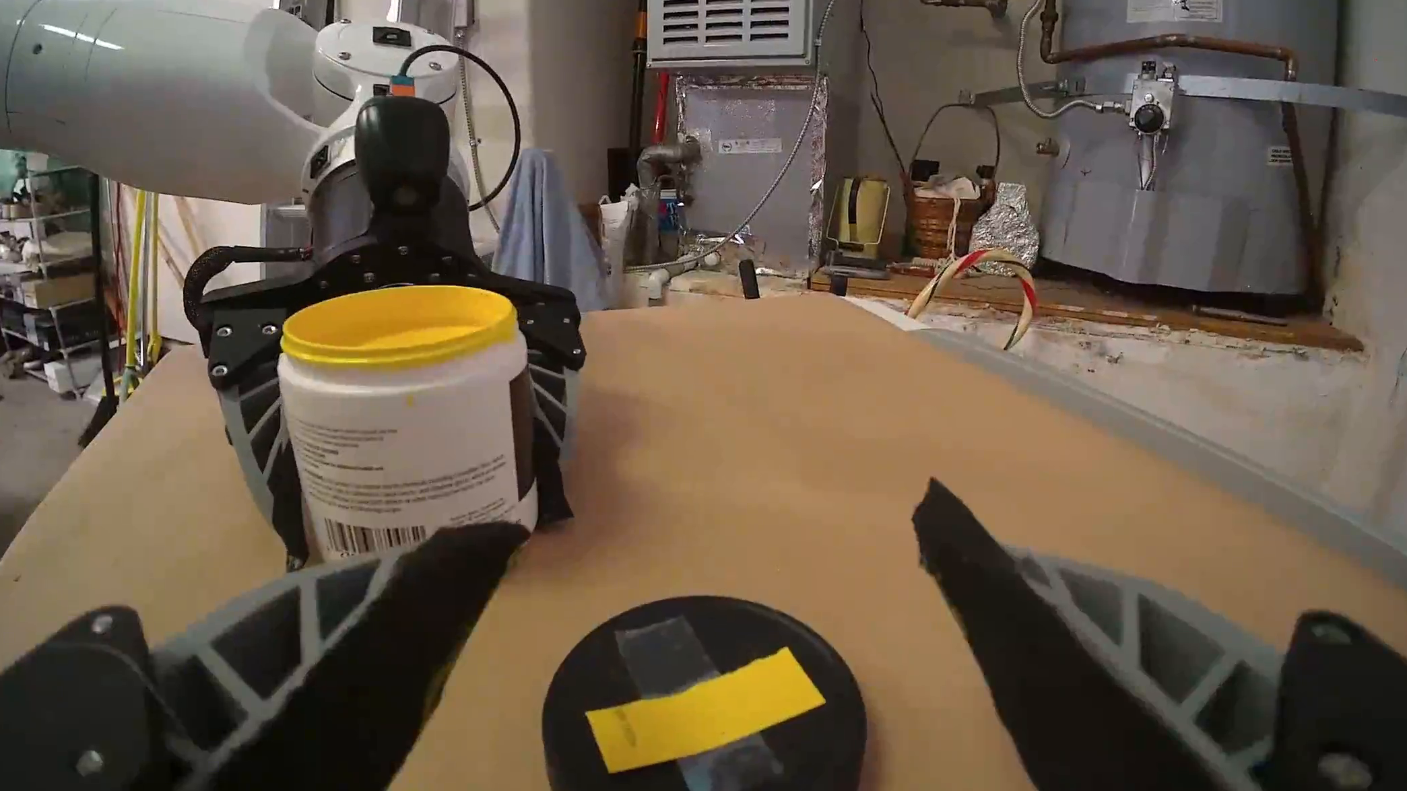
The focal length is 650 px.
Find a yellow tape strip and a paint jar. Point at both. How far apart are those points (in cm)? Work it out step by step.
Yellow tape strip: pixel (644, 732), depth ≈ 13.6 cm
Paint jar: pixel (405, 380), depth ≈ 15.8 cm
Gap in the image plane ≈ 9.7 cm
Depth gap = 15.8 - 13.6 = 2.2 cm
Total distance = sqrt(gap in the image plane^2 + depth gap^2) = sqrt(9.7^2 + 2.2^2) = 9.9 cm
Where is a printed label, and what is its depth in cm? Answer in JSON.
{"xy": [728, 144], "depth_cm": 151.6}
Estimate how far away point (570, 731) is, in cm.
13.5
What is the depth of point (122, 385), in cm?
168.3
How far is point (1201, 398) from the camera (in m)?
1.173
